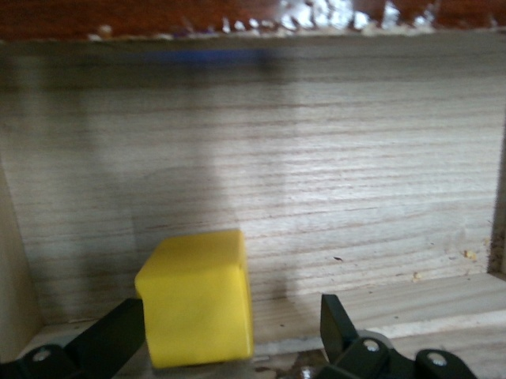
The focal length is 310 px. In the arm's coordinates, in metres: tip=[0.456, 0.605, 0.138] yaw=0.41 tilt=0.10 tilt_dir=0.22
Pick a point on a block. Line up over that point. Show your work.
Block: at (198, 295)
Where the gripper would land: (234, 301)
Error right in the picture ≈ -0.018 m
Error up in the picture ≈ 0.014 m
Picture right, in the arm's axes = (cos(yaw), sin(yaw)) = (cos(0.41), sin(0.41)) = (0.917, 0.399)
Picture up, in the arm's axes = (-sin(yaw), cos(yaw)) = (-0.399, 0.917)
Move = error right · picture right + error up · picture up = -0.018 · (0.917, 0.399) + 0.014 · (-0.399, 0.917) = (-0.022, 0.006) m
New position = tip + move = (0.456, 0.605) + (-0.022, 0.006) = (0.434, 0.611) m
Length of the move = √((-0.022)² + 0.006²) = 0.023 m
Lined up before the move (within 0.02 m)? 0.023 ≥ 0.02, so no
